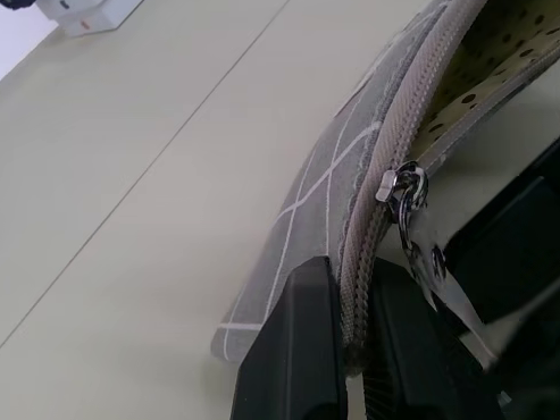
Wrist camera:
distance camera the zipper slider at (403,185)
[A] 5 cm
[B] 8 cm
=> [B] 8 cm
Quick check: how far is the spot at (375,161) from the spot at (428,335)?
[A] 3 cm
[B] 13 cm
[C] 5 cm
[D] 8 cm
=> [A] 3 cm
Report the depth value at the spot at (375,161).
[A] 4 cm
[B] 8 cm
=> [B] 8 cm
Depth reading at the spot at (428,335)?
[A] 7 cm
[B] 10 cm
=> [A] 7 cm
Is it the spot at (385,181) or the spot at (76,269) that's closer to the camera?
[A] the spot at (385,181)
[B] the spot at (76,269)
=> [A] the spot at (385,181)
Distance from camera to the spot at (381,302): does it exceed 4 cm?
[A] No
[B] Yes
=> [B] Yes
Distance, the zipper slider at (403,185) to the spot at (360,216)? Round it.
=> 1 cm
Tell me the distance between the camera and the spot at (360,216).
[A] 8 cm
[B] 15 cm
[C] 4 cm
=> [A] 8 cm
